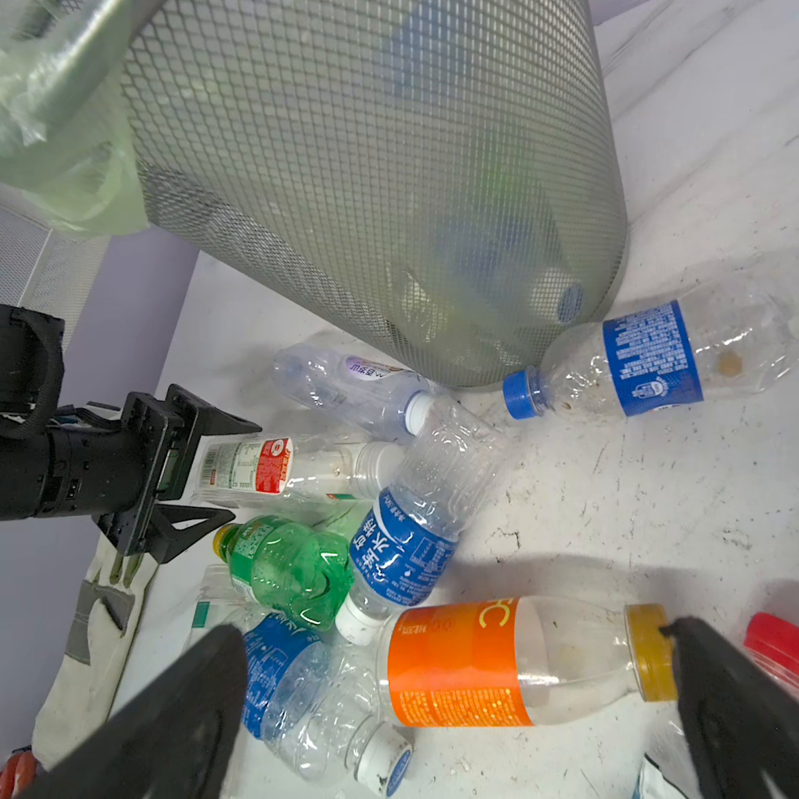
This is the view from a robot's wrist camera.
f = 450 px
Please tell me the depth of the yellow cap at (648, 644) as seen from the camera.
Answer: About 21.5 centimeters.
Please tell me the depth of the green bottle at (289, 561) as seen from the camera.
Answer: About 33.0 centimeters.
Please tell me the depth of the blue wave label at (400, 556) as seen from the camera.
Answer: About 27.9 centimeters.
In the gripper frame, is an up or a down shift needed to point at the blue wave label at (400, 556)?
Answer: Down.
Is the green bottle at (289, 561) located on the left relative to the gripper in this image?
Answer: Yep.
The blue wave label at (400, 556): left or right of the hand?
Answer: Left.
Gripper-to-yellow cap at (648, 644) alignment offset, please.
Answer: 9.6 centimeters right, then 11.3 centimeters down.
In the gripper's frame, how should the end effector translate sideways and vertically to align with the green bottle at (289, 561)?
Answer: 11.7 centimeters left, then 16.8 centimeters down.
